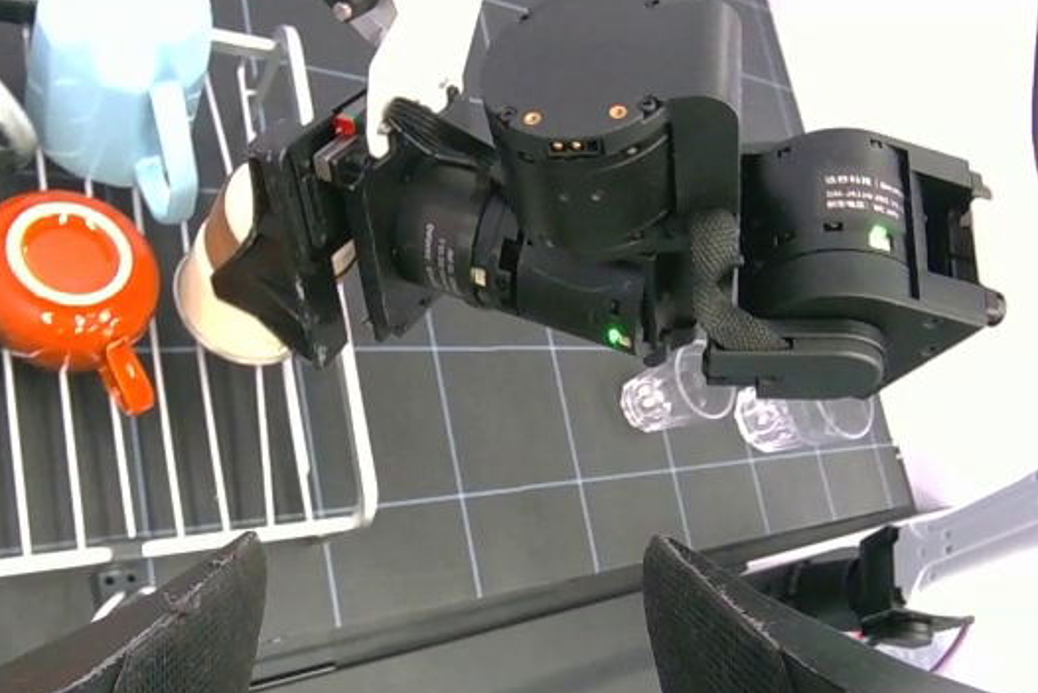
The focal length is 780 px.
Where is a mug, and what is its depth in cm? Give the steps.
Position in the image: (121, 44)
Endpoints: (28, 85), (197, 101)
Apparent size = sqrt((197 - 28)^2 + (101 - 85)^2) = 170 px
True size ≈ 7.9 cm
Distance = focal length * true size / apparent size = 780 * 7.9 / 170 = 36.2 cm
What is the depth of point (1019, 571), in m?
0.472
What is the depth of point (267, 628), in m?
0.455
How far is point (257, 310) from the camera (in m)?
0.349
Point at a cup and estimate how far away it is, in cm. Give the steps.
Position in the image: (60, 267)
Endpoints: (39, 364), (118, 212)
Apparent size = sqrt((118 - 39)^2 + (364 - 212)^2) = 171 px
True size ≈ 8.1 cm
Distance = focal length * true size / apparent size = 780 * 8.1 / 171 = 36.9 cm
